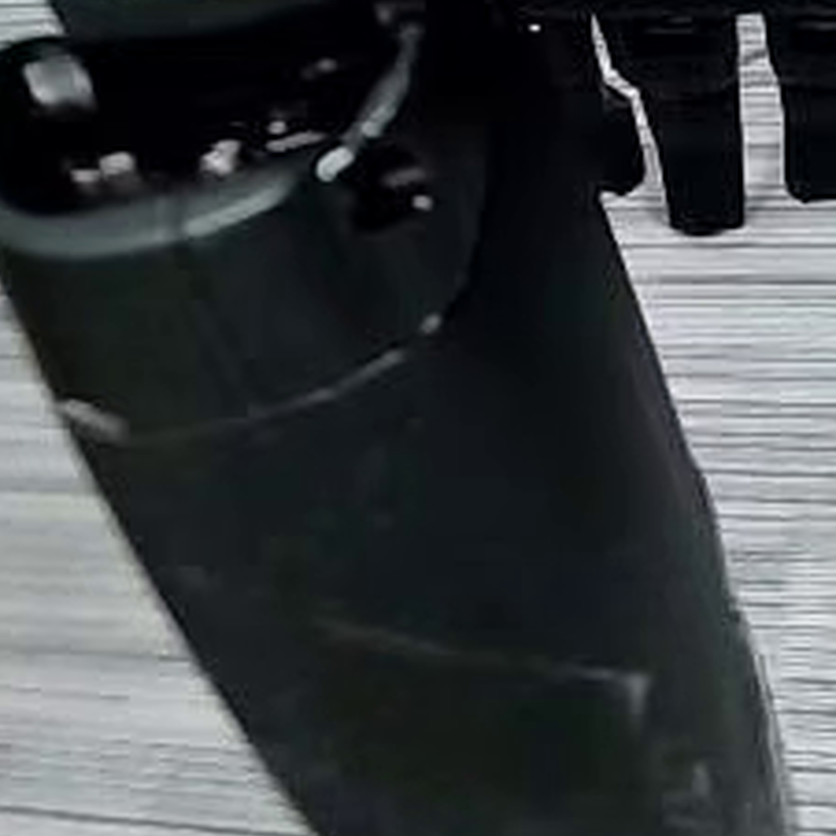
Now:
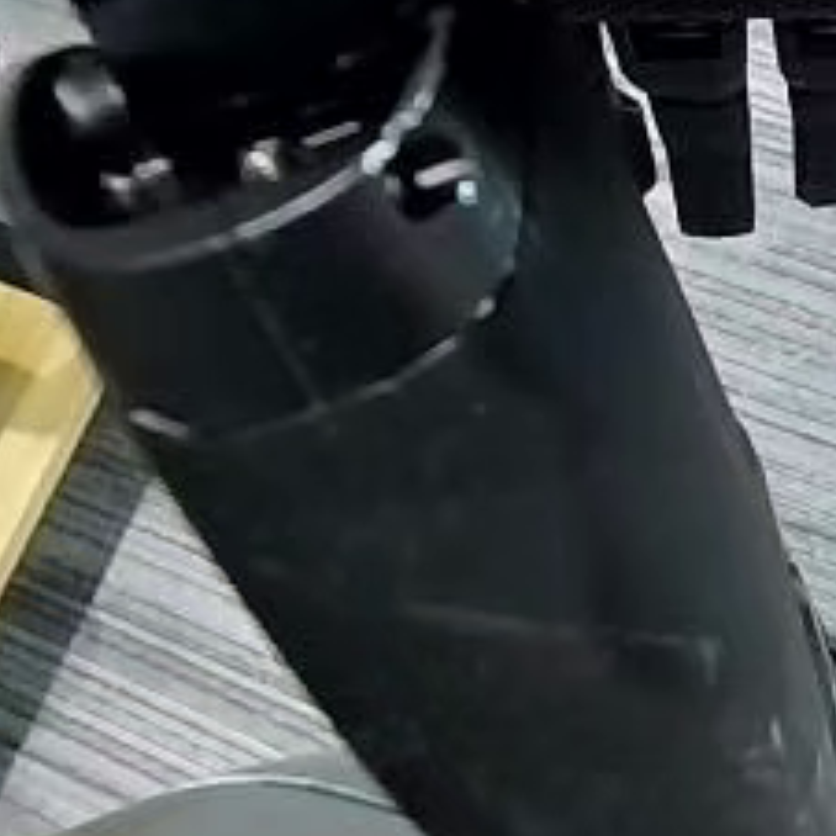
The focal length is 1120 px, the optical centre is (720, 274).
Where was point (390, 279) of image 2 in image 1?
on the gripper
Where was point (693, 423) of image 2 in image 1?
on the gripper
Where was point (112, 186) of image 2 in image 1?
on the gripper
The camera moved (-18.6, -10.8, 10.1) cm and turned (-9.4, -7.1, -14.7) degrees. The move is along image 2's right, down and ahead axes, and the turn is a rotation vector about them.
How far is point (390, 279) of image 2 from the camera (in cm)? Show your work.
Same point in image 1: it moves with the camera, so can't triangulate
Estimated depth ≈ 6.2 cm
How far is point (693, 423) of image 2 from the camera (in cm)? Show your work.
Same point in image 1: it moves with the camera, so can't triangulate
Estimated depth ≈ 8.6 cm
